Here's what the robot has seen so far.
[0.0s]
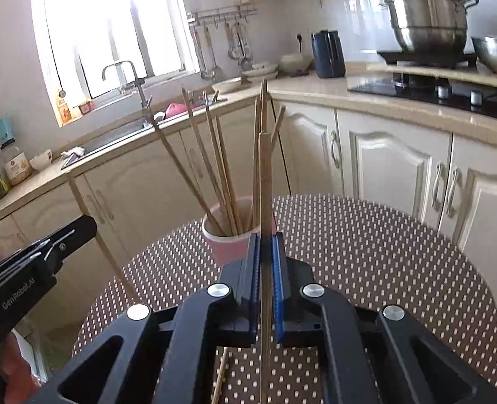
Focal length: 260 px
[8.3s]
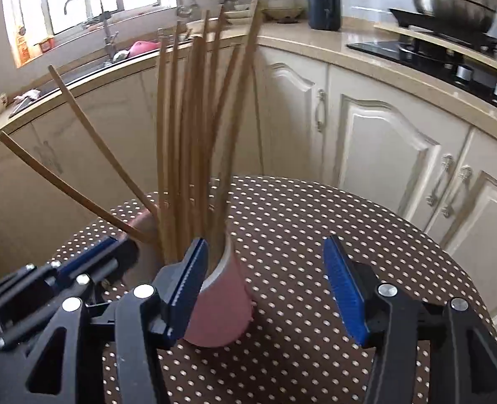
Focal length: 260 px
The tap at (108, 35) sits 0.890 m from the camera.
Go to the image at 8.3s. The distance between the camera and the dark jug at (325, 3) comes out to 0.746 m.
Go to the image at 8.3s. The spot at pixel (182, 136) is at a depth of 0.157 m.
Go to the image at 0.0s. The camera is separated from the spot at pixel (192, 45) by 1.356 m.
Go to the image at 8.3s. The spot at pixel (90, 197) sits 0.904 m from the camera.
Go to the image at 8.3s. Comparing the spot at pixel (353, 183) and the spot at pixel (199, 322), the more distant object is the spot at pixel (353, 183).
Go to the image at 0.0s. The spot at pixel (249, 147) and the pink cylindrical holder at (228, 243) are 0.935 m apart.
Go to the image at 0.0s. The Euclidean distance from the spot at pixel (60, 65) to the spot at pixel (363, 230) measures 1.771 m.
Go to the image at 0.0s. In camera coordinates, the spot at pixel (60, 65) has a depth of 1.116 m.
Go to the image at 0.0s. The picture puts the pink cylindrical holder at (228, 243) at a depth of 0.264 m.
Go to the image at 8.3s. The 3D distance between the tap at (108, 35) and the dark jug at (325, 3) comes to 0.977 m.
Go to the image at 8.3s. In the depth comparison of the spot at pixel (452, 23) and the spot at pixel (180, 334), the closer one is the spot at pixel (180, 334).
